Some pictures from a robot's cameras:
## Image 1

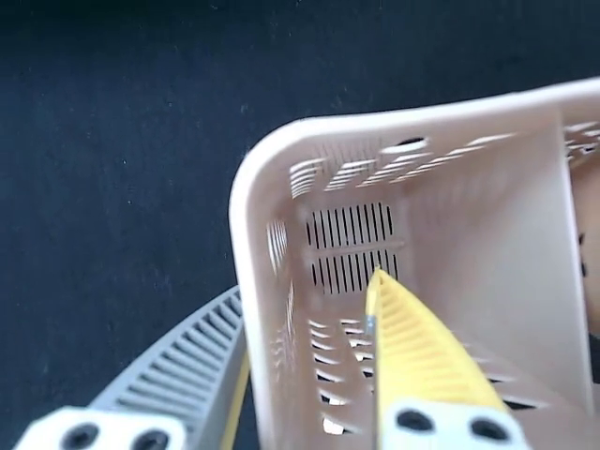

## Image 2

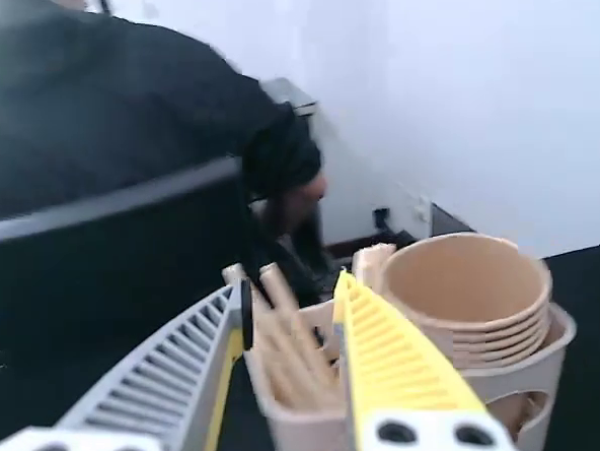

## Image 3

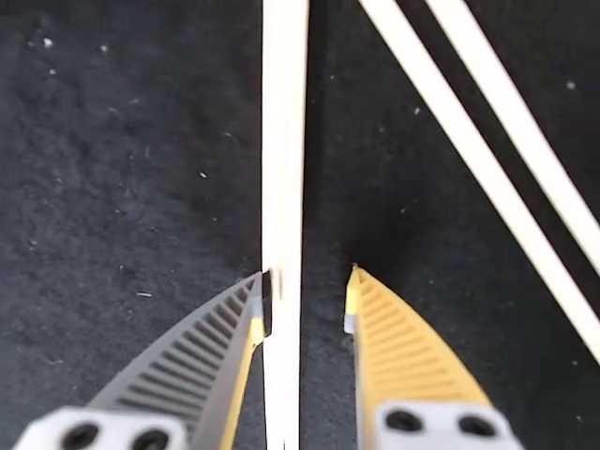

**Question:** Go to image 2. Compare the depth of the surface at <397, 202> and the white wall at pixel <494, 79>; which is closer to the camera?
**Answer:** The white wall at pixel <494, 79>.

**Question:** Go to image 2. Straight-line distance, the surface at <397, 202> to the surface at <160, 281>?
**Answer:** 124 cm.

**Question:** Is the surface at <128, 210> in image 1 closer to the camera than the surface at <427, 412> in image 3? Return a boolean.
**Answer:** False

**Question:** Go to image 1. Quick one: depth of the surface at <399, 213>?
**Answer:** 22 cm.

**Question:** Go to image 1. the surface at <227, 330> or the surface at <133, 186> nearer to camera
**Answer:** The surface at <227, 330>.

